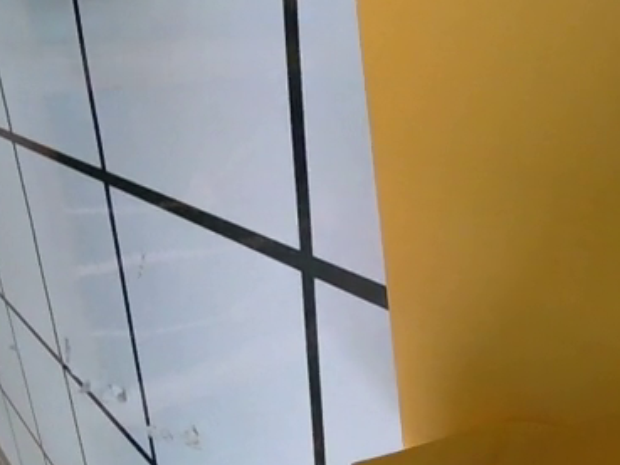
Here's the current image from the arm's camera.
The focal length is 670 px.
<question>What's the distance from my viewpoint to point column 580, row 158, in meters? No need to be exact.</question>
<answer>0.07 meters.</answer>
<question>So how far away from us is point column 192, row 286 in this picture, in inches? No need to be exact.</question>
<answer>6 inches.</answer>
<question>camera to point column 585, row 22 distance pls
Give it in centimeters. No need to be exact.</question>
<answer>7 centimeters.</answer>
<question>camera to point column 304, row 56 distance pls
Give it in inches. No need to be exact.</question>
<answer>4 inches.</answer>
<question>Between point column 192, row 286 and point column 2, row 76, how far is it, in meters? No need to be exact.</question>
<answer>0.15 meters.</answer>
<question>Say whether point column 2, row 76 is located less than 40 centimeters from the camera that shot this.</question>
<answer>Yes.</answer>
